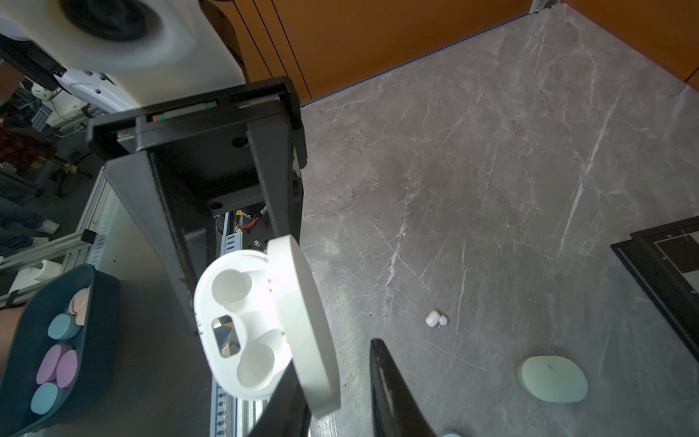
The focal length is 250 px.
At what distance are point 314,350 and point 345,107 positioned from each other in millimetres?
587

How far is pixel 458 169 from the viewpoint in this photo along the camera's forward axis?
437mm

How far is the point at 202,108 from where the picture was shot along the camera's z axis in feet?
0.39

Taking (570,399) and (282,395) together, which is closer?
(282,395)

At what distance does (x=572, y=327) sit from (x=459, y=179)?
0.24 meters

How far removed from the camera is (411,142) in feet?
1.61

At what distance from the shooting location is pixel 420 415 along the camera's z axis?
6.1 centimetres

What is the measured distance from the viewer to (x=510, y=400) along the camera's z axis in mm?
285

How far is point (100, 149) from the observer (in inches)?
4.68

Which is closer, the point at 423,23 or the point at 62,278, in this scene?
the point at 62,278

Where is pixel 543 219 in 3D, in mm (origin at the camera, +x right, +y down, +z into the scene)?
(299, 11, 362)

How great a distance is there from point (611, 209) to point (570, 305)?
0.15 m

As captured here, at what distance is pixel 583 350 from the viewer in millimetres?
287

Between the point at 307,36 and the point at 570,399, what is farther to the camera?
the point at 307,36

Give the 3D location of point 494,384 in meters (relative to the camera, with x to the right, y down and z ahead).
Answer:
(0.184, 0.195, 0.294)

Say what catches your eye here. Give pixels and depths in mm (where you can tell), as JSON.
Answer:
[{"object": "desk", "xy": [492, 170], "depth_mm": 418}, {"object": "raised lid", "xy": [308, 321]}, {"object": "white charging case", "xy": [242, 325], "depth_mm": 89}, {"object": "pale green case", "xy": [554, 378], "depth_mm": 264}]

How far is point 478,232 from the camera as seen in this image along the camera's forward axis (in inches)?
14.87

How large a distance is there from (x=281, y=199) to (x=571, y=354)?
38.4 cm
